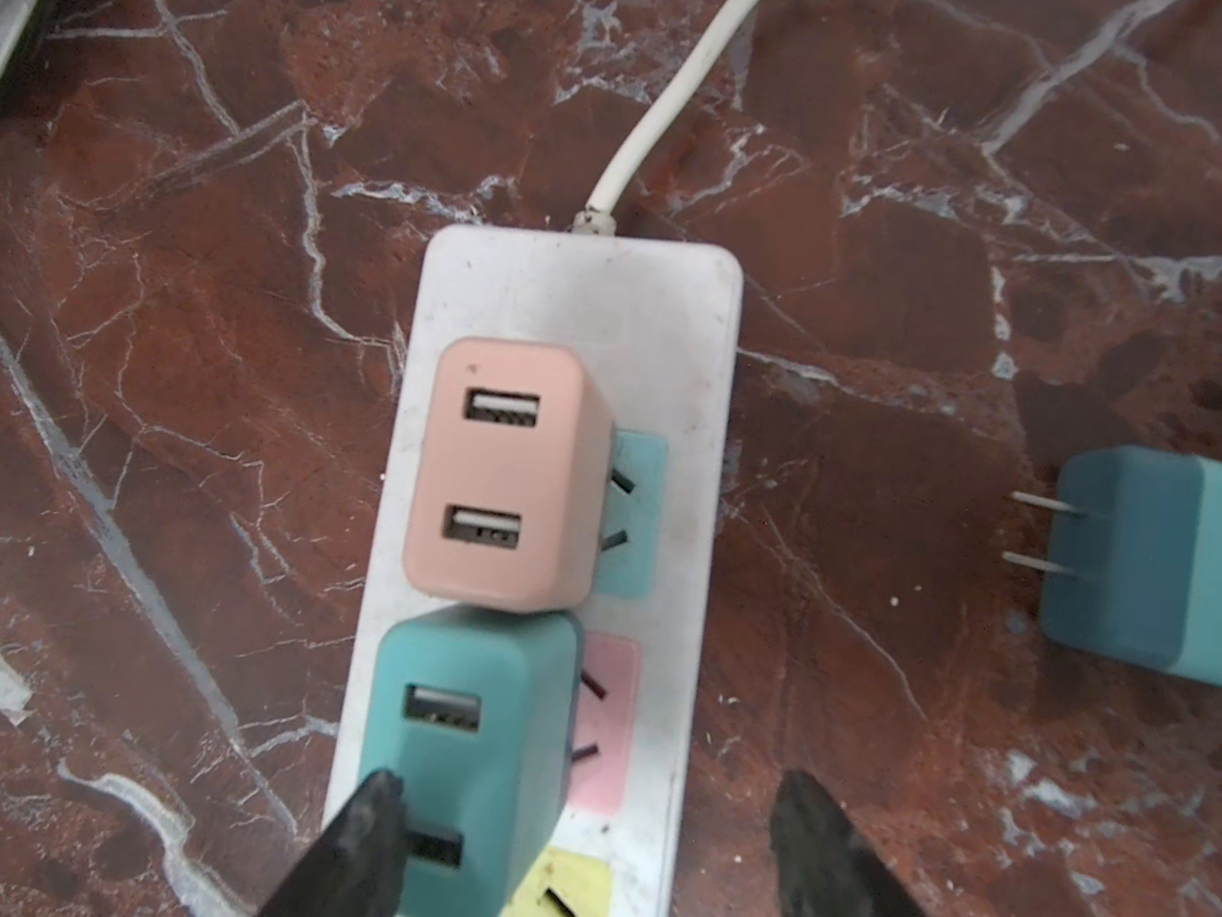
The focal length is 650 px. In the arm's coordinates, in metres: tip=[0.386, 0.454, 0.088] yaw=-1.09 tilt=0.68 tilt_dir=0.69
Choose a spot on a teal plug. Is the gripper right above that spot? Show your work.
Teal plug: at (473, 751)
Spot straight below the gripper: (623, 731)
Gap right in the picture ≈ -0.017 m
Gap up in the picture ≈ 0.007 m, ignoring height (the point only appears below the landing spot because of the viewpoint)
Picture right, in the arm's axes = (cos(yaw), sin(yaw)) = (cos(-1.09), sin(-1.09)) = (0.462, -0.887)
Picture up, in the arm's axes = (-sin(yaw), cos(yaw)) = (0.887, 0.462)
Move = gap right × picture right + gap up × picture up = -0.017 × (0.462, -0.887) + 0.007 × (0.887, 0.462) = (-0.002, 0.018) m
New position = tip + move = (0.386, 0.454) + (-0.002, 0.018) = (0.384, 0.472) m
Distance to move = √((-0.002)² + 0.018²) = 0.018 m
Lined up (within 0.02 m)? 0.018 < 0.02, so yes
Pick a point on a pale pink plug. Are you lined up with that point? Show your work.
Pale pink plug: at (497, 471)
Spot straight below the gripper: (623, 731)
Gap right in the picture ≈ -0.014 m
Gap up in the picture ≈ 0.045 m
Picture right, in the arm's axes = (cos(yaw), sin(yaw)) = (cos(-1.09), sin(-1.09)) = (0.462, -0.887)
Picture up, in the arm's axes = (-sin(yaw), cos(yaw)) = (0.887, 0.462)
Move = gap right × picture right + gap up × picture up = -0.014 × (0.462, -0.887) + 0.045 × (0.887, 0.462) = (0.033, 0.033) m
New position = tip + move = (0.386, 0.454) + (0.033, 0.033) = (0.419, 0.487) m
Distance to move = √(0.033² + 0.033²) = 0.047 m
Lined up (within 0.02 m)? 0.047 ≥ 0.02, so no
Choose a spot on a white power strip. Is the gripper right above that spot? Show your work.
White power strip: at (680, 327)
Spot straight below the gripper: (623, 731)
Gap right in the picture ≈ 0.015 m
Gap up in the picture ≈ 0.082 m
Picture right, in the arm's axes = (cos(yaw), sin(yaw)) = (cos(-1.09), sin(-1.09)) = (0.462, -0.887)
Picture up, in the arm's axes = (-sin(yaw), cos(yaw)) = (0.887, 0.462)
Move = gap right × picture right + gap up × picture up = 0.015 × (0.462, -0.887) + 0.082 × (0.887, 0.462) = (0.080, 0.025) m
New position = tip + move = (0.386, 0.454) + (0.080, 0.025) = (0.466, 0.479) m
Distance to move = √(0.080² + 0.025²) = 0.084 m
Lined up (within 0.02 m)? 0.084 ≥ 0.02, so no
